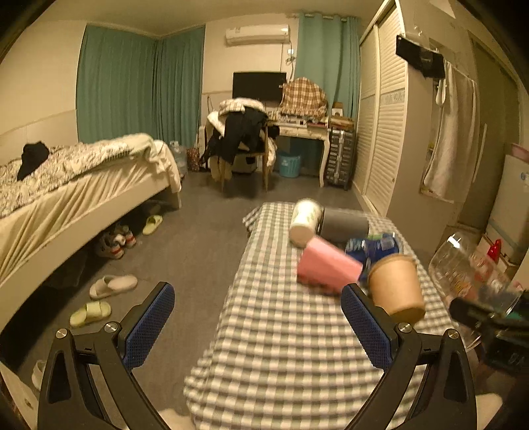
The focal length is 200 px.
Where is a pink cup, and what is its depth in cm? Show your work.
Location: (327, 268)
Opposite edges: (319, 284), (340, 250)
Apparent size = √((340 - 319)² + (284 - 250)²) = 40 px
Physical size ≈ 6.2 cm
Distance from the camera = focal length · physical size / apparent size = 200 · 6.2 / 40 = 31.0 cm
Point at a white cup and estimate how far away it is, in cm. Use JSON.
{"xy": [304, 222], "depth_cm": 38.9}
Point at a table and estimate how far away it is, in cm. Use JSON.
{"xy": [281, 347], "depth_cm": 22.0}
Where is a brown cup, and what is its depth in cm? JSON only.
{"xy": [397, 284], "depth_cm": 21.8}
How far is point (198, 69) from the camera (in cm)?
237.6
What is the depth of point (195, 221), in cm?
152.4
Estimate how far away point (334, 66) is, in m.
1.904
